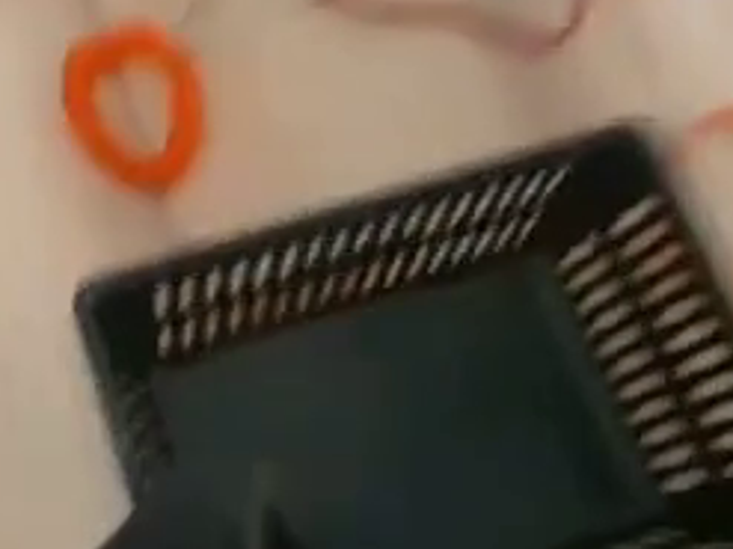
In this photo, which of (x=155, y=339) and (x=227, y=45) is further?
(x=227, y=45)

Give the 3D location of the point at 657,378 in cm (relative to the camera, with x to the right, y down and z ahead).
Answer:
(7.8, 2.9, 28.8)

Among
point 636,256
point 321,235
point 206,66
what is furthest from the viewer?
point 206,66

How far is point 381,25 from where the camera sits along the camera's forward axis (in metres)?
0.333

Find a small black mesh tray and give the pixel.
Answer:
(464, 384)

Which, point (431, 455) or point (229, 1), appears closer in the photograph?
point (431, 455)

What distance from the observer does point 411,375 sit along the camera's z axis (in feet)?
0.960

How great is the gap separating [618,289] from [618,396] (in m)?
0.032

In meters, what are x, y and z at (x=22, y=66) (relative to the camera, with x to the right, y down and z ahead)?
(-0.114, -0.070, 0.309)

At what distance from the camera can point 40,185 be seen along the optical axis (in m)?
0.295

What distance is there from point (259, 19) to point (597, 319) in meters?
0.145

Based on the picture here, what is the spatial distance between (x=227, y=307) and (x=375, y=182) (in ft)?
0.236

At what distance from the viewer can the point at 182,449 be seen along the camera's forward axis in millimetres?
273

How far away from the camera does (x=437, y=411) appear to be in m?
0.290

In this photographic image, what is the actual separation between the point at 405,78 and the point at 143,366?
0.425 ft

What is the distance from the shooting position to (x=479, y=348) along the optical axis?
29.9 centimetres

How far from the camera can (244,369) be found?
0.934ft

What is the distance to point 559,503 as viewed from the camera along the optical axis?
0.287 m
